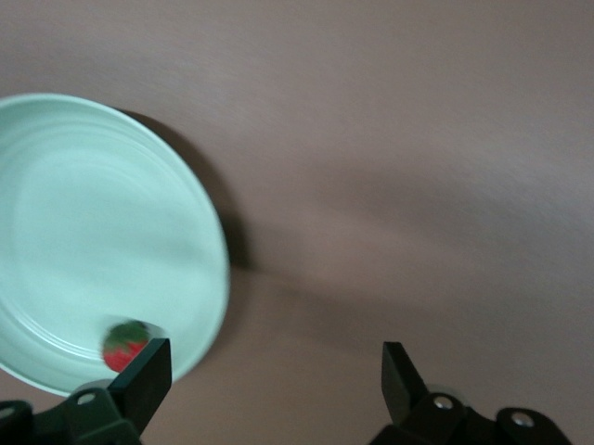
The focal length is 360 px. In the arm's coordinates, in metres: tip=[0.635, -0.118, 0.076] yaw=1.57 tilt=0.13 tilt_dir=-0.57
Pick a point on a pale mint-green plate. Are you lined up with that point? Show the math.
Pale mint-green plate: pixel (112, 240)
Where the gripper would land: (292, 295)
Offset right in the image ≈ -0.120 m
Offset up in the image ≈ 0.039 m
Image right, in the arm's axes = (cos(yaw), sin(yaw)) = (cos(1.57), sin(1.57)) = (0.001, 1.000)
Image up, in the arm's axes = (-sin(yaw), cos(yaw)) = (-1.000, 0.001)
Move = offset right · image right + offset up · image up = -0.120 · (0.001, 1.000) + 0.039 · (-1.000, 0.001) = (-0.039, -0.120) m
Goal = tip + move = (0.635, -0.118) + (-0.039, -0.120) = (0.596, -0.238) m
Length of the move = √((-0.039)² + (-0.120)²) = 0.126 m
Lined up (within 0.02 m)? 0.126 ≥ 0.02, so no
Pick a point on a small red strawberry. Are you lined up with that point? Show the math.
Small red strawberry: pixel (126, 338)
Where the gripper would land: (292, 295)
Offset right in the image ≈ -0.112 m
Offset up in the image ≈ -0.026 m
Image right, in the arm's axes = (cos(yaw), sin(yaw)) = (cos(1.57), sin(1.57)) = (0.001, 1.000)
Image up, in the arm's axes = (-sin(yaw), cos(yaw)) = (-1.000, 0.001)
Move = offset right · image right + offset up · image up = -0.112 · (0.001, 1.000) + (-0.026) · (-1.000, 0.001) = (0.026, -0.112) m
Goal = tip + move = (0.635, -0.118) + (0.026, -0.112) = (0.661, -0.230) m
Length of the move = √(0.026² + (-0.112)²) = 0.115 m
Lined up (within 0.02 m)? 0.115 ≥ 0.02, so no
